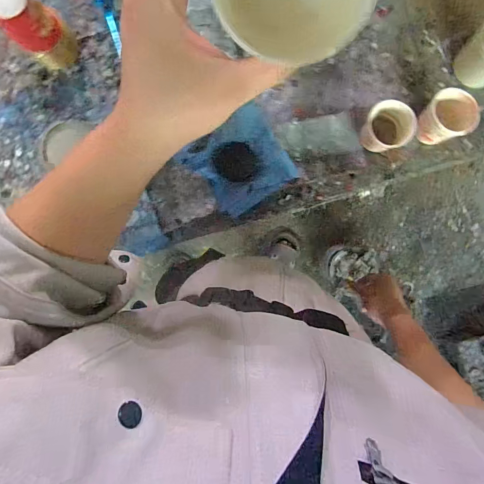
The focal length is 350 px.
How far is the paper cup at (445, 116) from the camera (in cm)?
55.5
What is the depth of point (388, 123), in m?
0.53
